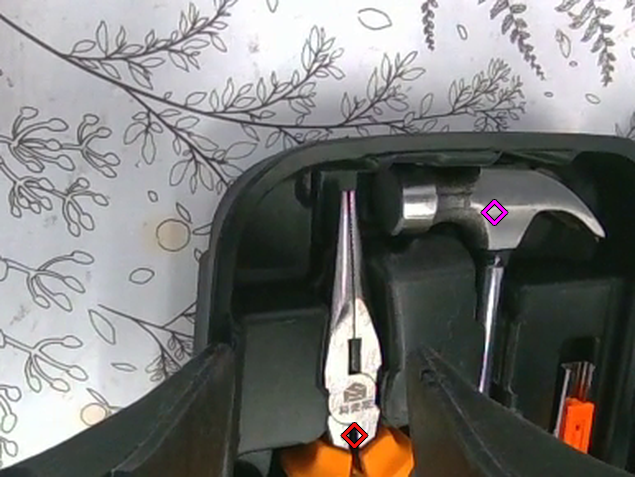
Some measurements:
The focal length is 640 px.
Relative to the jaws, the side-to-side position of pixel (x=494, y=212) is 2 in to the right.
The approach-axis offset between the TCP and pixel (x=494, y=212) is 2 in.
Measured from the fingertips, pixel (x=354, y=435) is 2 in away.
